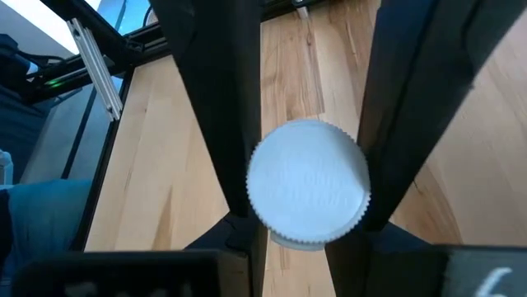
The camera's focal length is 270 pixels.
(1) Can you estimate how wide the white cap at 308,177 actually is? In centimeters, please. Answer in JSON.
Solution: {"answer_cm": 2.8}
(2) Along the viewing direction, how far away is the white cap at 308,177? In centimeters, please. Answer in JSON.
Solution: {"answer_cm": 5.9}
